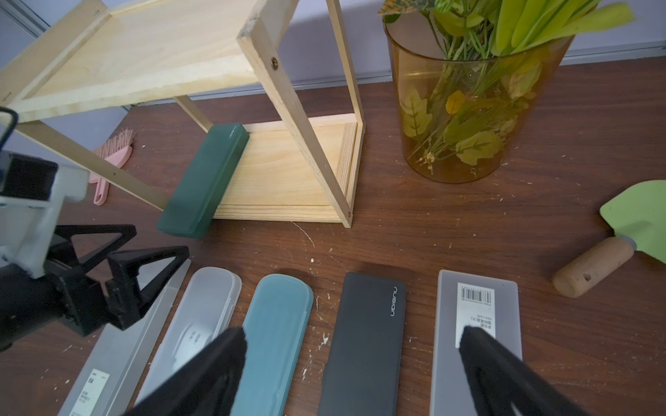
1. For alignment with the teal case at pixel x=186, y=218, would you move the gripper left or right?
Left
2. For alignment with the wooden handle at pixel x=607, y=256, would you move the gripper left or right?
Right
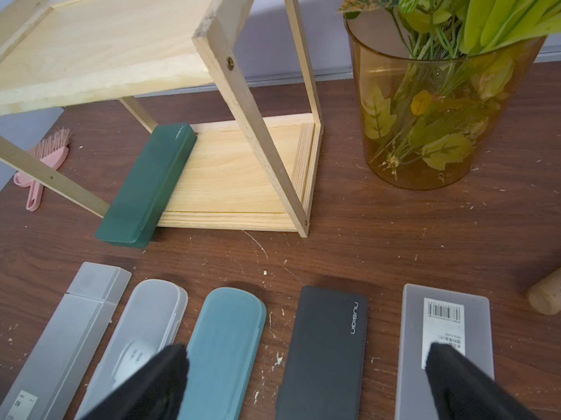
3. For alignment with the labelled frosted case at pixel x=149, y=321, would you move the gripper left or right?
Left
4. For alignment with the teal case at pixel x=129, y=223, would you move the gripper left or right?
Left
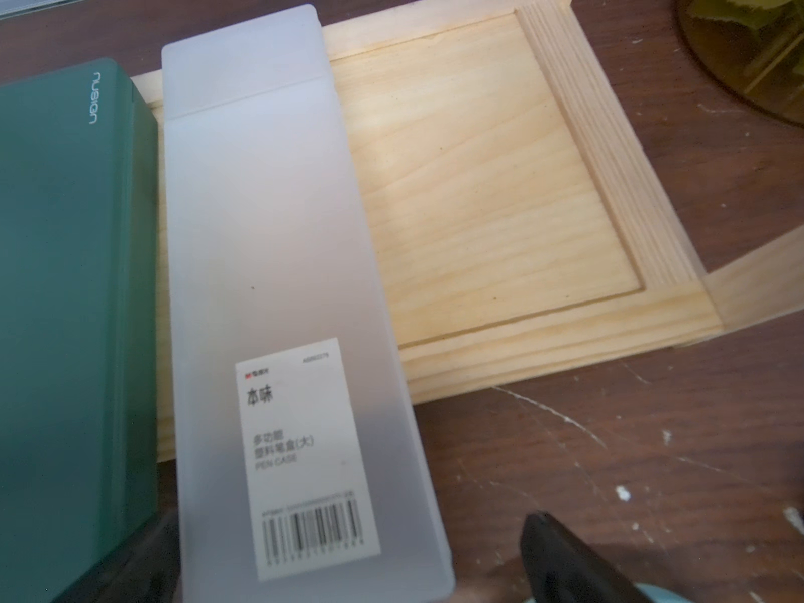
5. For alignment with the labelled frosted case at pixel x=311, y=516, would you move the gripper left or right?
Left
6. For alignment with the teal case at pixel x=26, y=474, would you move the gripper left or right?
Left
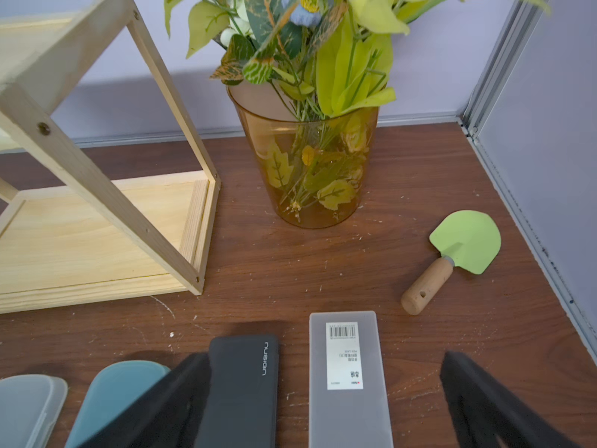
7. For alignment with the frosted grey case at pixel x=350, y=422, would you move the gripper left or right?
Right
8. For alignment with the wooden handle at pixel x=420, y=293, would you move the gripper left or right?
Right
